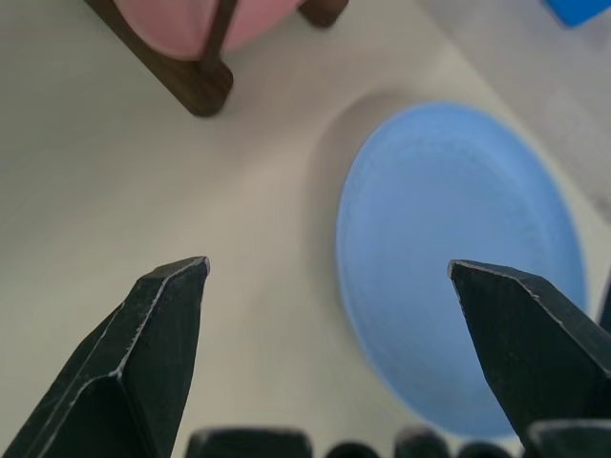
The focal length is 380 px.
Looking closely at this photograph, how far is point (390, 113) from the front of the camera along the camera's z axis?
254 mm

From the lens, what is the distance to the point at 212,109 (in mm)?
193

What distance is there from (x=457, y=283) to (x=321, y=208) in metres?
0.12

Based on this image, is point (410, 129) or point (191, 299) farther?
point (410, 129)

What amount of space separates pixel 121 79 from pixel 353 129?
133mm

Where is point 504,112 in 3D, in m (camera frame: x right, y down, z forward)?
(0.173, -0.099, 0.316)

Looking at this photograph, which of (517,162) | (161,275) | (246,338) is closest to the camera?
(161,275)

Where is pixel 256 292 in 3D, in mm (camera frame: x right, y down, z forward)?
(-22, 32, 190)

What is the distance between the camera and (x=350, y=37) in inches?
9.90

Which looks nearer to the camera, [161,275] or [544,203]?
[161,275]

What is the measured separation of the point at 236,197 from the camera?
0.20 meters

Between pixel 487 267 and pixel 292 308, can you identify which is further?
pixel 292 308

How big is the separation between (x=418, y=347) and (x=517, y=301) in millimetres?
148

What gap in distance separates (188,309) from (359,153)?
0.505 feet

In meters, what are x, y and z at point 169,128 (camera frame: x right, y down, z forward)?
(-0.066, -0.050, 0.188)

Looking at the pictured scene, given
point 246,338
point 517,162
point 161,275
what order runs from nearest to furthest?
1. point 161,275
2. point 246,338
3. point 517,162

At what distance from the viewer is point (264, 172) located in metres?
0.20

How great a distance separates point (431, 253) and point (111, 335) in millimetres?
208

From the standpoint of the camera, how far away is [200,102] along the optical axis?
0.621ft

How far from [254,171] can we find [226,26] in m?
0.07

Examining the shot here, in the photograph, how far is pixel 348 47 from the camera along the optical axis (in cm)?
24.9

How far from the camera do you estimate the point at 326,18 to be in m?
0.23

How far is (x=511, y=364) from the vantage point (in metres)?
0.08
